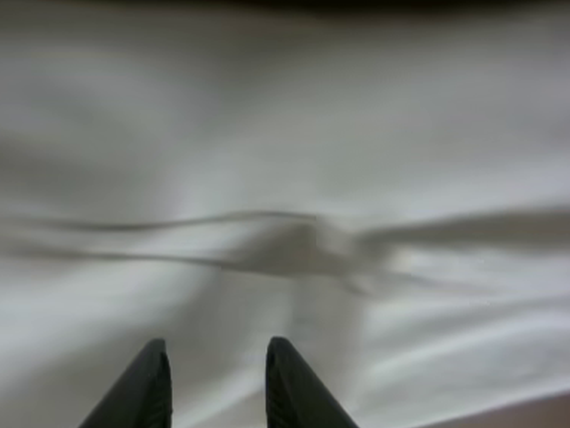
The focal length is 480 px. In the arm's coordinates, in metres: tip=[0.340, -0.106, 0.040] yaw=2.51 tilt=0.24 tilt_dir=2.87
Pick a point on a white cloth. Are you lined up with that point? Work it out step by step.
White cloth: at (440, 159)
Going straight down, the gripper lands at: (183, 251)
Gap right in the image ~ 0.079 m
Gap up in the image ~ 0.023 m
Image right, in the arm's axes = (cos(yaw), sin(yaw)) = (cos(2.51), sin(2.51)) = (-0.807, 0.590)
Image up, in the arm's axes = (-sin(yaw), cos(yaw)) = (-0.590, -0.807)
Move = gap right * image right + gap up * image up = 0.079 * (-0.807, 0.590) + 0.023 * (-0.590, -0.807) = (-0.077, 0.028) m
Target = tip + move = (0.340, -0.106) + (-0.077, 0.028) = (0.263, -0.078) m
Distance to move = sqrt((-0.077)**2 + 0.028**2) = 0.082 m
Lined up (within 0.02 m)? 0.082 >= 0.02, so no
